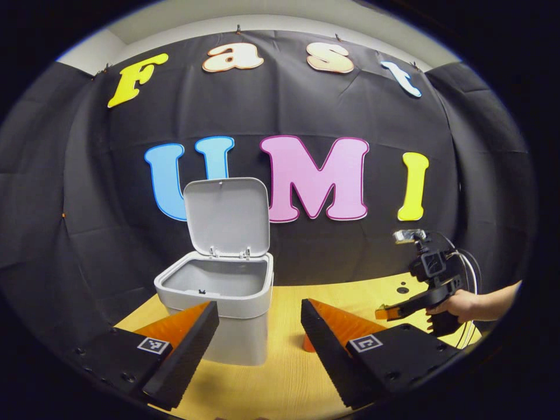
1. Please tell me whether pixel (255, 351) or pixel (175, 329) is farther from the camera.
pixel (255, 351)
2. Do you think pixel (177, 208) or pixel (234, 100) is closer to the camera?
pixel (234, 100)
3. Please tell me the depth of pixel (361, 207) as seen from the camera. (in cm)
60.9cm
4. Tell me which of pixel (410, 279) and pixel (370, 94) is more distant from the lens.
pixel (410, 279)
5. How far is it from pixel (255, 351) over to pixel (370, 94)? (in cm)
91.5cm
